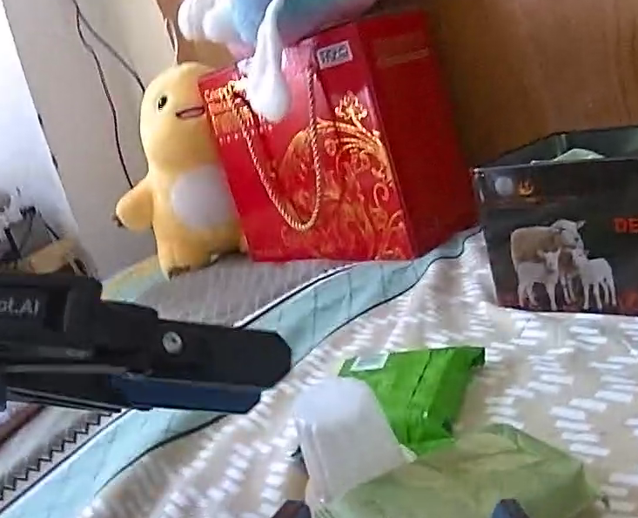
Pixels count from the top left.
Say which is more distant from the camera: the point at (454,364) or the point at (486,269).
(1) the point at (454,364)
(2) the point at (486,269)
(2) the point at (486,269)
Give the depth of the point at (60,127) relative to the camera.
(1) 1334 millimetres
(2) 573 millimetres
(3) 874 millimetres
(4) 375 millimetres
(3) 874 millimetres
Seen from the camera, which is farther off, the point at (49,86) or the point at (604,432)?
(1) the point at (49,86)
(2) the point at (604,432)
(1) the point at (49,86)
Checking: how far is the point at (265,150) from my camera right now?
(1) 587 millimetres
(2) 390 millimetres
(1) 587 millimetres
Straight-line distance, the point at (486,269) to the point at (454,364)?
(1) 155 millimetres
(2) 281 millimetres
(1) 155 millimetres
